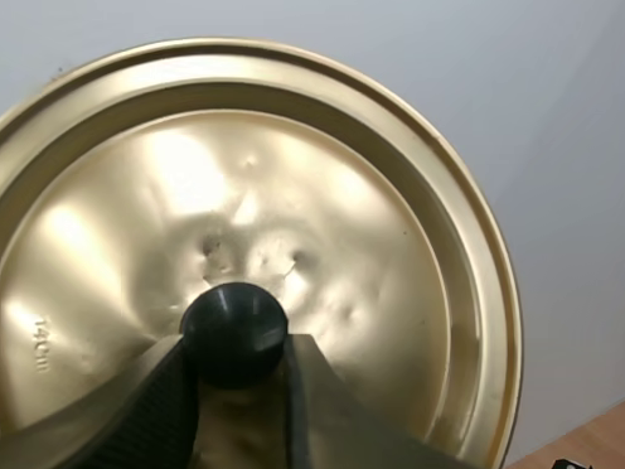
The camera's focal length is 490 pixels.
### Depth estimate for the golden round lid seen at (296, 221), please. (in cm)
15.2 cm

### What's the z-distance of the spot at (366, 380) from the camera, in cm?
14.9 cm

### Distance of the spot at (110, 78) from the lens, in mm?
143 mm

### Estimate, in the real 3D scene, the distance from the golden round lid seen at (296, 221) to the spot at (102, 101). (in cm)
6.8 cm

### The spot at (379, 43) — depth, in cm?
47.4 cm

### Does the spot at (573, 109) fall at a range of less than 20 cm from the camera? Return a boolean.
False

